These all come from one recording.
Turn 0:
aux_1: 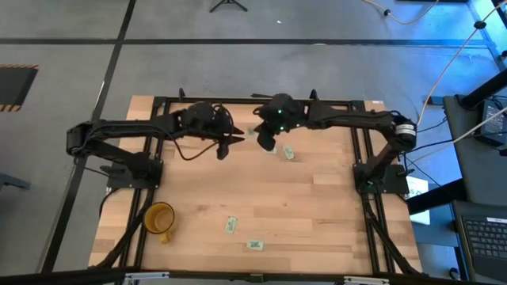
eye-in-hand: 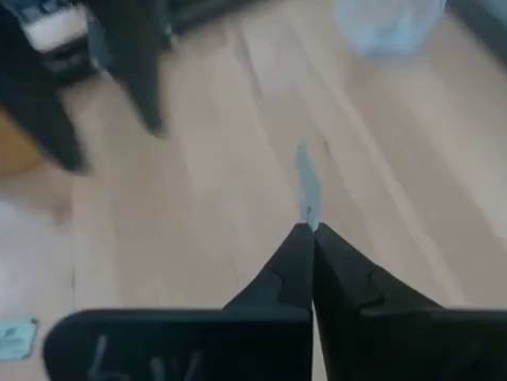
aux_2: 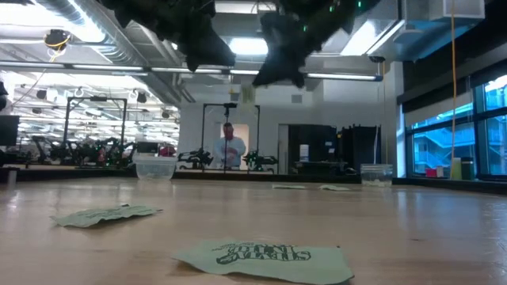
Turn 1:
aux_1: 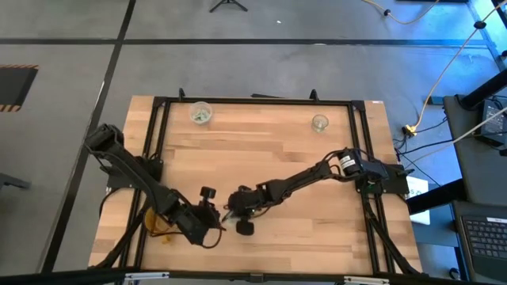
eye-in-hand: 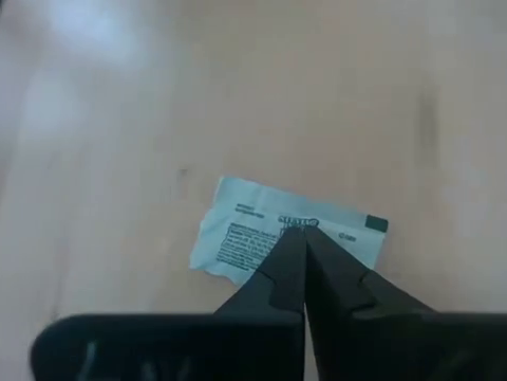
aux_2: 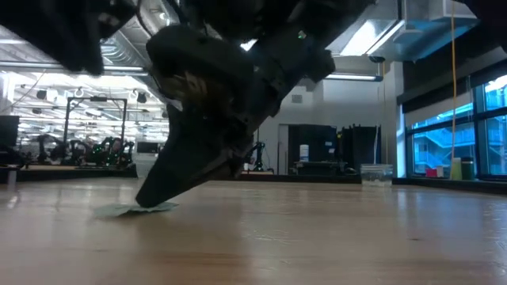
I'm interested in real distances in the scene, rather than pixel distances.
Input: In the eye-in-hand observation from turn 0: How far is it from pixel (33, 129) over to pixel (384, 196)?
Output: ~10.7 in
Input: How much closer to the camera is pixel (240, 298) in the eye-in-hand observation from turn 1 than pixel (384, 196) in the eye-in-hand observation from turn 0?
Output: 9.4 in
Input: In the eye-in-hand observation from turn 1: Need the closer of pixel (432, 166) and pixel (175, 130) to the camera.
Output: pixel (432, 166)
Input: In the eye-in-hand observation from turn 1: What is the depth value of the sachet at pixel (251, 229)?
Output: ~3.5 in
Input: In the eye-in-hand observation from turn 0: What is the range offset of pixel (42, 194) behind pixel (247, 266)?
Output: ~4.5 in
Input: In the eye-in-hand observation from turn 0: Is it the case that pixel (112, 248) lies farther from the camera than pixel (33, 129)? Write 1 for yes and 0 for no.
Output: 1
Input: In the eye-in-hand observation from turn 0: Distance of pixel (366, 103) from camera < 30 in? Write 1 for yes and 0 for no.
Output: 1
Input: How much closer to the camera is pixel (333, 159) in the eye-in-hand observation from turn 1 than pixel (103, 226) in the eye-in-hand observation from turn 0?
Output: 11.5 in
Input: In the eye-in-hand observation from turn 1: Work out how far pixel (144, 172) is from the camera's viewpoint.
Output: ~4.0 in
